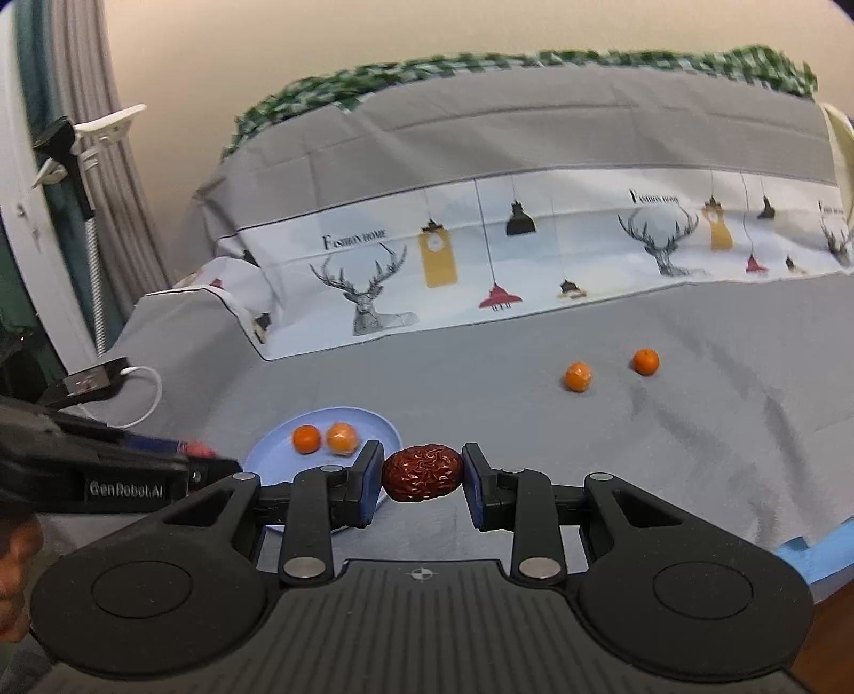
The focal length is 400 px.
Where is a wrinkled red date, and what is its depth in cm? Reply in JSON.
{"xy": [416, 473], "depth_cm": 12.6}
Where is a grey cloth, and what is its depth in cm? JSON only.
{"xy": [464, 126], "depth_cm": 66.3}
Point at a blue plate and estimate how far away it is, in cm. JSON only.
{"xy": [274, 458], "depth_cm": 47.5}
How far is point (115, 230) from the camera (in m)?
0.732
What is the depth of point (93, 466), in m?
0.098
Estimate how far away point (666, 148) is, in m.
0.615
